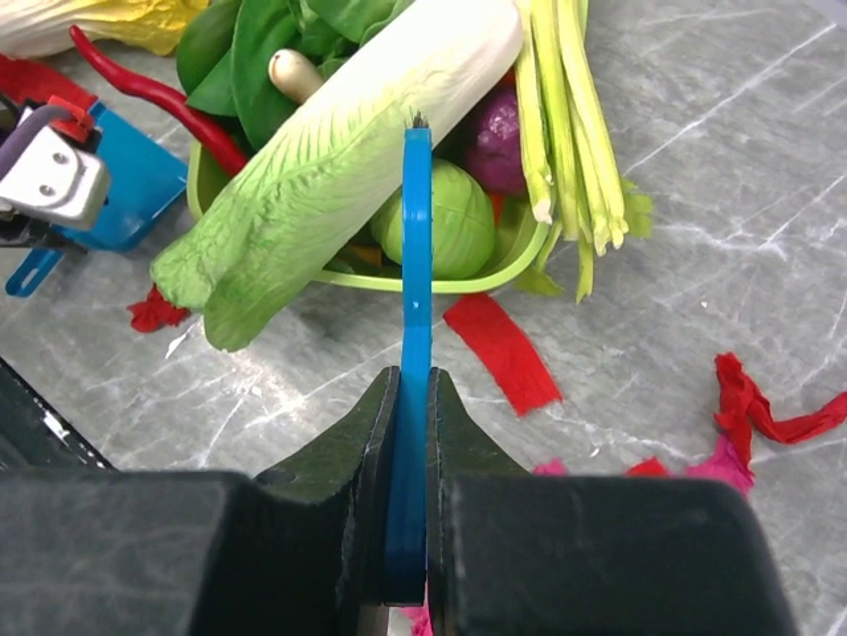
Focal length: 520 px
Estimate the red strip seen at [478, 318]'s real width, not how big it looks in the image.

Roughly 42 millimeters.

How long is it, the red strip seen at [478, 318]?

Roughly 111 millimeters.

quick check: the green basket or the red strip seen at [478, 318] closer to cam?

The green basket.

